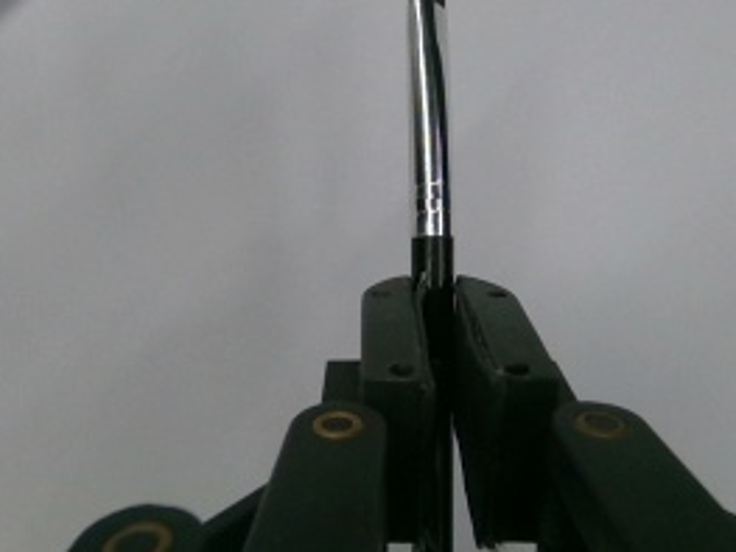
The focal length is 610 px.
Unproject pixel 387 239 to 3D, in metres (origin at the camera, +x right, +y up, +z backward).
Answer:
(0.005, 0.009, -0.159)

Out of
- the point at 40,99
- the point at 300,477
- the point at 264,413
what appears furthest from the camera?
the point at 40,99

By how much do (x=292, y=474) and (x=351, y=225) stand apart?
10.4 centimetres

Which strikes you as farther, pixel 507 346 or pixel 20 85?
pixel 20 85

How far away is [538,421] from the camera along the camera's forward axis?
7.5cm

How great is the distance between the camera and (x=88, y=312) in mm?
158

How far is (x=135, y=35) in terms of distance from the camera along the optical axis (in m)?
0.18

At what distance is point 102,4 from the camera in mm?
178

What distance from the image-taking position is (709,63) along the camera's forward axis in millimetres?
166

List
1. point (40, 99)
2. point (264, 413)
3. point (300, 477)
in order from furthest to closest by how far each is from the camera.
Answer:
point (40, 99) → point (264, 413) → point (300, 477)

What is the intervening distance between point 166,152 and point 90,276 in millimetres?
39

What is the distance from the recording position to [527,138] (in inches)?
6.45

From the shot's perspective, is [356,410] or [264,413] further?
[264,413]

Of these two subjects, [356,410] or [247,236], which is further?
[247,236]

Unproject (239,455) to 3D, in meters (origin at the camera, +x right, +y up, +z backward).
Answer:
(-0.032, -0.044, -0.149)

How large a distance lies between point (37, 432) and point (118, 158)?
75 millimetres

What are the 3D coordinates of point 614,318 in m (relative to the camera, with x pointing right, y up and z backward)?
(0.062, -0.011, -0.152)

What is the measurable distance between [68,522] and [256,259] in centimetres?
7.9

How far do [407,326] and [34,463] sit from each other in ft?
0.38

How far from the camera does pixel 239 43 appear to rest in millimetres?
174

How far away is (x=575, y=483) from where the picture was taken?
0.207ft

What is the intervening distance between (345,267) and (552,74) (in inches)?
3.08

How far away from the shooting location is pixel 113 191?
165 millimetres
